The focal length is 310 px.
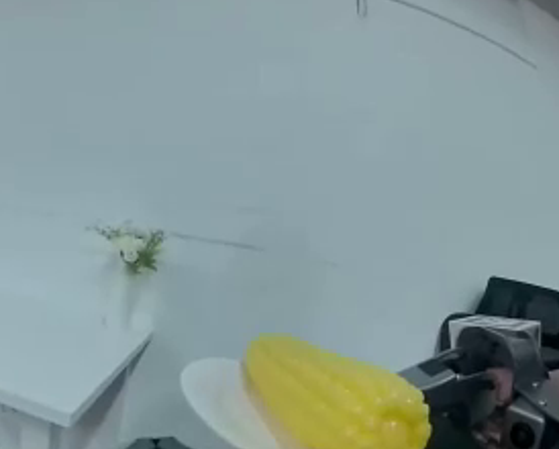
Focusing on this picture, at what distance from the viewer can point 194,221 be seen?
3.271 feet

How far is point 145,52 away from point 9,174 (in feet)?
2.321

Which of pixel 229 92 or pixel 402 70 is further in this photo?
pixel 402 70

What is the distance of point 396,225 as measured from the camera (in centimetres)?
115.3

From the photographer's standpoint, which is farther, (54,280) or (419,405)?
(54,280)

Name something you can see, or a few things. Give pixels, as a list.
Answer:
- corn (335, 403)
- plate (213, 398)

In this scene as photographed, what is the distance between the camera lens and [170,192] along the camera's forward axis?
0.993 meters

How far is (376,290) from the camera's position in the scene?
43.33 inches

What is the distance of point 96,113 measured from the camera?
983 mm

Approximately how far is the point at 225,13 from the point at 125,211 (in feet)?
2.862

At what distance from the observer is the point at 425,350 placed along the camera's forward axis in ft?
3.662

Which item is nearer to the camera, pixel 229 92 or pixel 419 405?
pixel 419 405

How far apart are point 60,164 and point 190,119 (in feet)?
1.633

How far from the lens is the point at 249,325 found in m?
0.987

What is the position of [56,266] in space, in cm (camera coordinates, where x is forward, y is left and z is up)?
(86.3, 75.4, -12.2)

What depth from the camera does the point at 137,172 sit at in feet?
3.215

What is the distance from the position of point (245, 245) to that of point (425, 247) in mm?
648

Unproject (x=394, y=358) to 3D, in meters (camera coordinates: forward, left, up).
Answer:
(1.084, -0.431, -0.445)
